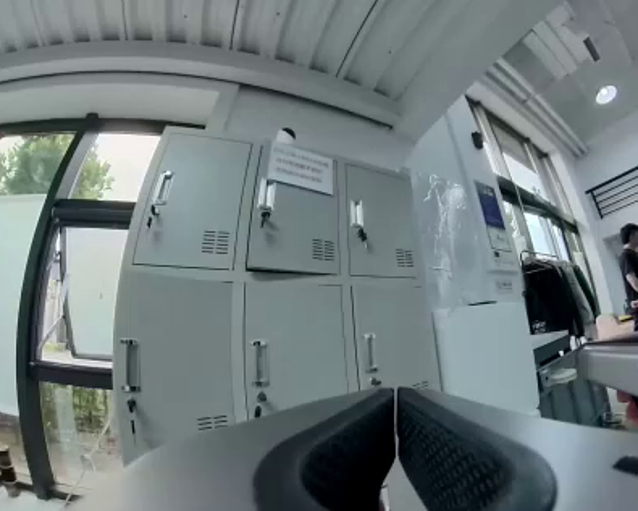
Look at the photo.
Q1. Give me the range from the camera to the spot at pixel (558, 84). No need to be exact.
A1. 112 in.

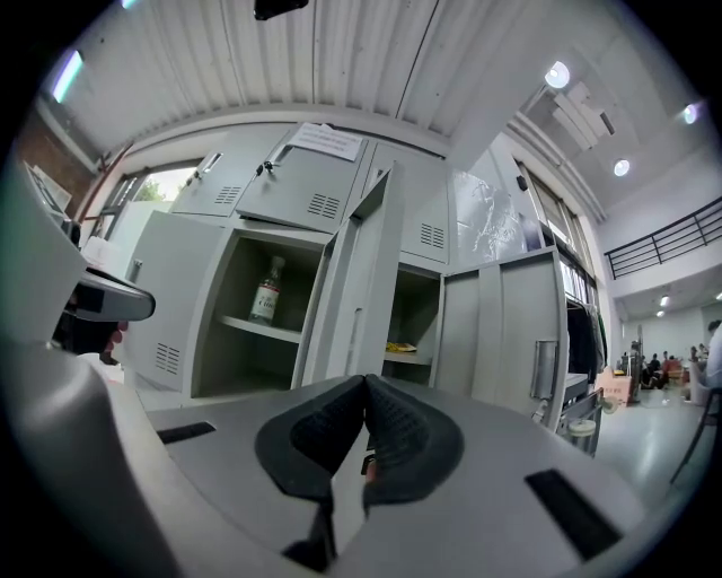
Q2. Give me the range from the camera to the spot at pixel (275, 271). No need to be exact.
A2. 19 in.

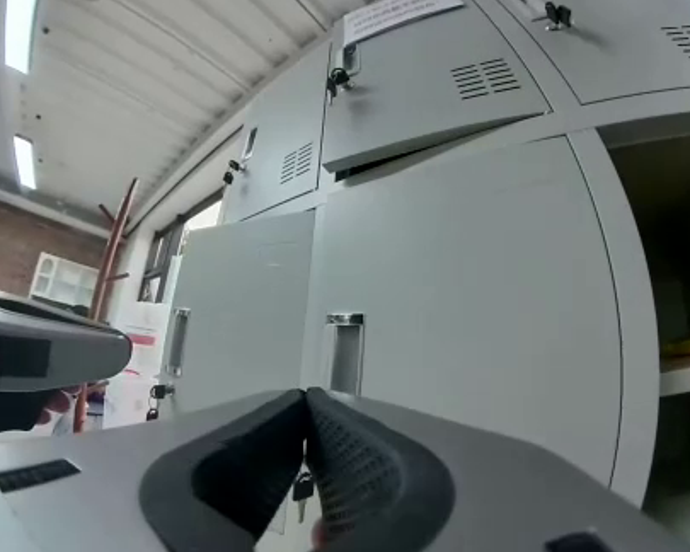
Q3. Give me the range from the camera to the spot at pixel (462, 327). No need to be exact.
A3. 8 in.

